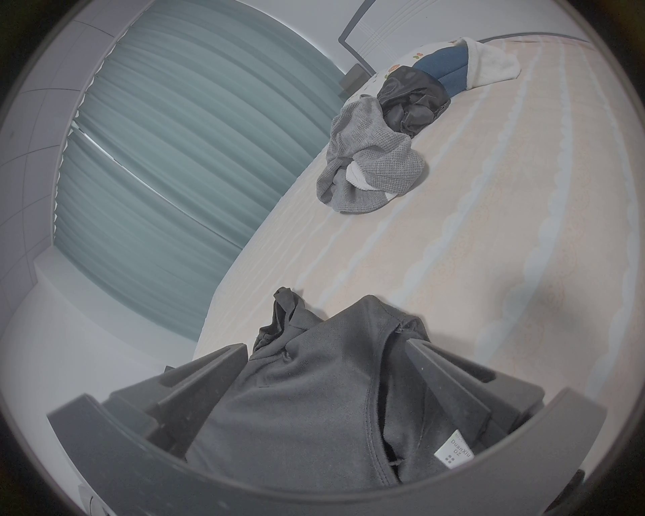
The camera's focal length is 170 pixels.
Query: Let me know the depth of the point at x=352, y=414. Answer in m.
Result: 0.101 metres
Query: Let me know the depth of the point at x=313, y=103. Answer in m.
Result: 1.058 metres
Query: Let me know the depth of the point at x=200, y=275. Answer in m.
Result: 1.487 metres
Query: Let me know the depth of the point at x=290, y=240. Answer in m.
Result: 0.425 metres
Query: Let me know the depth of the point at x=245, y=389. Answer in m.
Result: 0.206 metres
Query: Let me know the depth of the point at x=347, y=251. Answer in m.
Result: 0.224 metres
